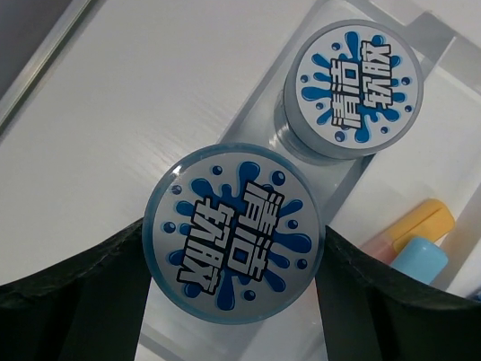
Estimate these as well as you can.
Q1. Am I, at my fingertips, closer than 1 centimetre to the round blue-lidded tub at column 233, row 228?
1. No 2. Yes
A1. 1

